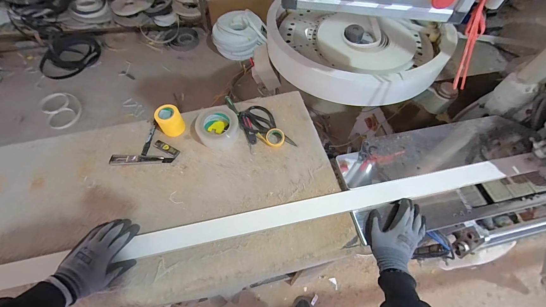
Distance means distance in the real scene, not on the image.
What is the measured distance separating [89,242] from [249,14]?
2116 mm

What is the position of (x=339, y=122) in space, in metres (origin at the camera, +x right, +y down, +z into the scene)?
(0.505, -0.232, 1.881)

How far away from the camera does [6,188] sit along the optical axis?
2.136 feet

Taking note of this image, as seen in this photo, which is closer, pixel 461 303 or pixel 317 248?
pixel 317 248

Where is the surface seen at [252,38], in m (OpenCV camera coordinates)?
(-0.174, -0.991, 2.142)

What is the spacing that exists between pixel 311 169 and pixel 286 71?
1.212ft

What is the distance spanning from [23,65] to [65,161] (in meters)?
2.132

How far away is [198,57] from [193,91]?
38.6 cm

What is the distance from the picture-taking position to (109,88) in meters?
1.992

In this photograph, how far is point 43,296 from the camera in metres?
0.430

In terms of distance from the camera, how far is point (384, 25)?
0.964 metres

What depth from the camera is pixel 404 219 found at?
0.571 m

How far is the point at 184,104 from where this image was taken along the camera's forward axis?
2.007 metres

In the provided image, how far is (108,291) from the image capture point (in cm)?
52.4

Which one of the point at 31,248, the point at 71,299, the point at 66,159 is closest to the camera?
the point at 71,299

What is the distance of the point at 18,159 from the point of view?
0.703m

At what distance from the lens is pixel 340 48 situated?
2.923 ft

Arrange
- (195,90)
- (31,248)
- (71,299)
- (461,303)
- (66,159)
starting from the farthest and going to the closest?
(195,90) > (461,303) > (66,159) > (31,248) > (71,299)

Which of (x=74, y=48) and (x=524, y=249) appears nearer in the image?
(x=524, y=249)

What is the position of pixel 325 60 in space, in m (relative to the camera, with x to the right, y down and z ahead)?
(0.190, -0.334, 0.888)

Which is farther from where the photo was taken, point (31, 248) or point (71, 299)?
point (31, 248)

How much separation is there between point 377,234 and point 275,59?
655 millimetres

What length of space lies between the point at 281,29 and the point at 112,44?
1980mm
